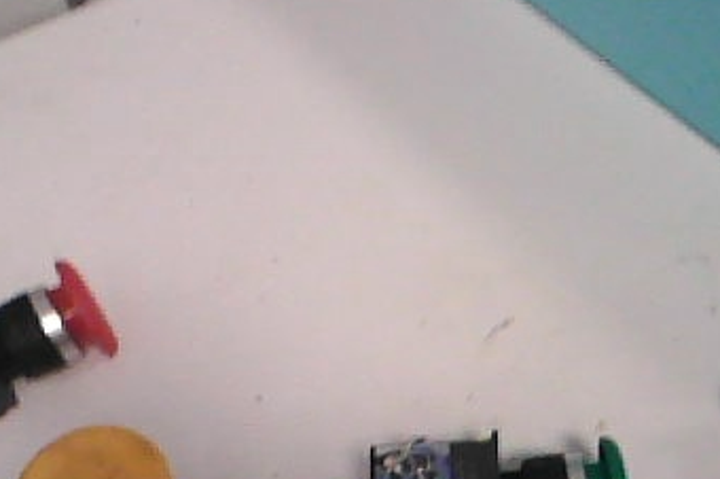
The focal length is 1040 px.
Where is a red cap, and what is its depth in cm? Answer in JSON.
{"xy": [90, 329], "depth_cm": 31.3}
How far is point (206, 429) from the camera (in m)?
0.321
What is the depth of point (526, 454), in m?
0.322
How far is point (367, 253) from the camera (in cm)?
35.6
